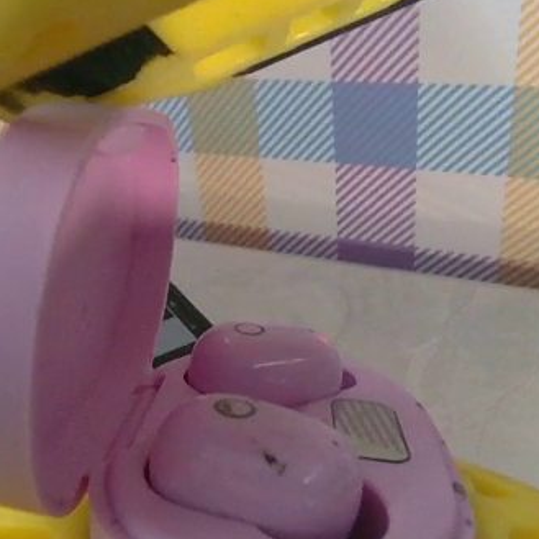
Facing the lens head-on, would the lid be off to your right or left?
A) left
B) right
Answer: B) right
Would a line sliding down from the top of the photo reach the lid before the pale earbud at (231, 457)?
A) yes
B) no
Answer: A) yes
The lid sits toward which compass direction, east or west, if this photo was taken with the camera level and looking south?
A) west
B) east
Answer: B) east
